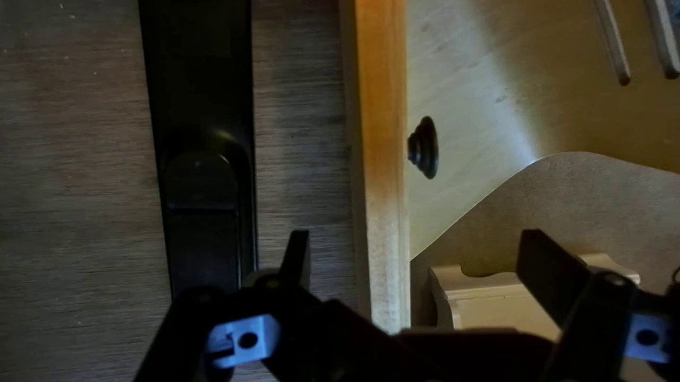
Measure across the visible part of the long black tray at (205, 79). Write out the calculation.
Real span ≈ 4.7 cm
Opposite edges: (154, 149), (253, 147)
Apparent span = √((253 - 154)² + (149 - 147)²) = 99 px
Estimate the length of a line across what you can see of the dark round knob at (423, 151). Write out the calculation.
Real span ≈ 2.7 cm
Opposite edges: (422, 118), (424, 175)
Apparent span = √((424 - 422)² + (175 - 118)²) = 57 px
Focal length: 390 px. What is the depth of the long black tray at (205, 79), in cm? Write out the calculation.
Distance = focal length × real span / apparent span = 390 × 4.7 / 99 = 18.5 cm
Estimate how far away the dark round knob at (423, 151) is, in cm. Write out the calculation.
Distance = focal length × real span / apparent span = 390 × 2.7 / 57 = 18.5 cm
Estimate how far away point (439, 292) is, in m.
0.901
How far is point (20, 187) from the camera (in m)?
0.207
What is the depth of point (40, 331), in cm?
23.4
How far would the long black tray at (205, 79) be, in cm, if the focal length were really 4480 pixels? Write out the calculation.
Distance = focal length × real span / apparent span = 4480 × 4.7 / 99 = 212.7 cm
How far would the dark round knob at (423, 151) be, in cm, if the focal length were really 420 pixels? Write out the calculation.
Distance = focal length × real span / apparent span = 420 × 2.7 / 57 = 19.9 cm
